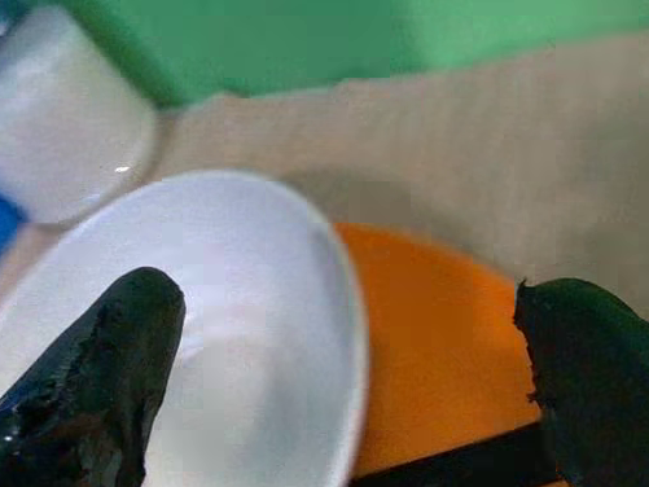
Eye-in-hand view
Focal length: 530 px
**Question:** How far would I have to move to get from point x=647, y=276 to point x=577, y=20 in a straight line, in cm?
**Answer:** roughly 11.8 centimeters

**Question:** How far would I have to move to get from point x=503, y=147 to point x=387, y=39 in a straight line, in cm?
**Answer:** roughly 8.3 centimeters

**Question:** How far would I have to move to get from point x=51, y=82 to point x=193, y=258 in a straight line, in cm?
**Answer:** roughly 14.6 centimeters

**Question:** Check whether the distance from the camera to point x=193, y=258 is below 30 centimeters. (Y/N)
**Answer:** Y

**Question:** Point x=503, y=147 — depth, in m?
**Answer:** roughly 0.231 meters

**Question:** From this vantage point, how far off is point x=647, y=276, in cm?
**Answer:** roughly 18.0 centimeters

